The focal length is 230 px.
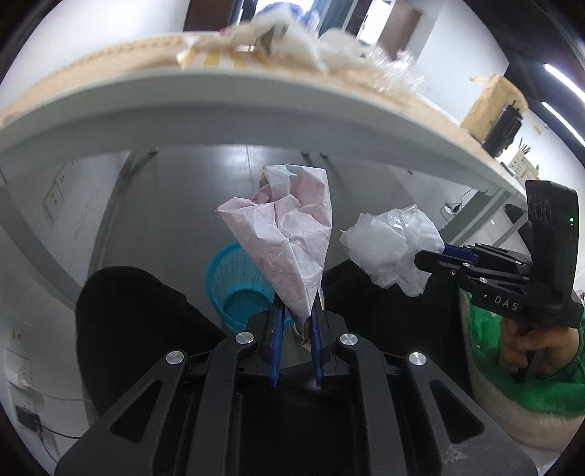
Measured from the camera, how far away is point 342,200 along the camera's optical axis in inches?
50.38

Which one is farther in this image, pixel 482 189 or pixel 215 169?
pixel 215 169

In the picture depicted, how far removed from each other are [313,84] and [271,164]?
1.25m

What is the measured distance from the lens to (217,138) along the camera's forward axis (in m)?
0.14

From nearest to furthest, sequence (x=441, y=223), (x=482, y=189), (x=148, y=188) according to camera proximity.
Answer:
(x=482, y=189)
(x=148, y=188)
(x=441, y=223)

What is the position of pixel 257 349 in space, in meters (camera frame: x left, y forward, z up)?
(0.014, 0.077, -0.039)

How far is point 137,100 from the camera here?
0.303ft

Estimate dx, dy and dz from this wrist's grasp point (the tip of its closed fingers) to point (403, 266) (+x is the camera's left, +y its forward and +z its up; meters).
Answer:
(-0.104, 0.067, 0.013)

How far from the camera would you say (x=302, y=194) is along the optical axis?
0.366 ft

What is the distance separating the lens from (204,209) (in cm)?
96.8

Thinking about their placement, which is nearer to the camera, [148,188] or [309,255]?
[309,255]

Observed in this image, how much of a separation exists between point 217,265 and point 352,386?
1.855 feet

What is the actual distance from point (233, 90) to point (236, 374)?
0.484ft

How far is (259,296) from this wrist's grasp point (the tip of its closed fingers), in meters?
0.71

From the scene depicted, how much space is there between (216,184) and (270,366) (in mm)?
1139

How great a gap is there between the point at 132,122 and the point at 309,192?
0.13 metres

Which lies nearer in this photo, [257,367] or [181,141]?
[257,367]

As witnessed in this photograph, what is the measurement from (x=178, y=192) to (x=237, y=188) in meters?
0.31

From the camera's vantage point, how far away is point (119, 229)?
2.509 ft

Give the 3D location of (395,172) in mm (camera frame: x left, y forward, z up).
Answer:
(-891, 1792, 632)

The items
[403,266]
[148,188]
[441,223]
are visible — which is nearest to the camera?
[403,266]

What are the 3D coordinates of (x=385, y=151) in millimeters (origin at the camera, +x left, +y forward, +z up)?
(-89, 196, 90)

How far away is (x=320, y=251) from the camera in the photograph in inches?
4.16

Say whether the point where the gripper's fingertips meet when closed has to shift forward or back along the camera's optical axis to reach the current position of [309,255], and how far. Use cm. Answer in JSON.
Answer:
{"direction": "back", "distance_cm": 2.7}

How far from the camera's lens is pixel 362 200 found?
1346 mm

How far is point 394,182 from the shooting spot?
5.435 feet

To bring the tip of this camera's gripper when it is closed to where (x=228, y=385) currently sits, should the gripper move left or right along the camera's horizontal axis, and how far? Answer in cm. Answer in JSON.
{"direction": "left", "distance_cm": 1.9}
